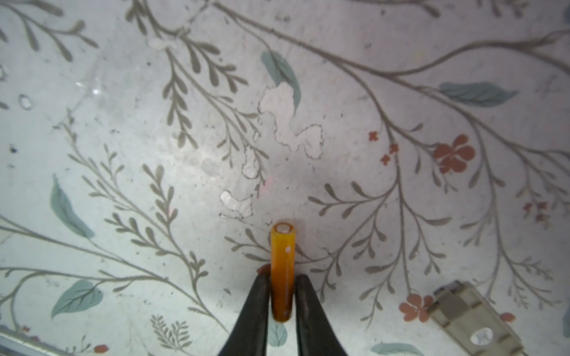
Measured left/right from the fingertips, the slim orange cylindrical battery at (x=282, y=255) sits 0.1 centimeters right.
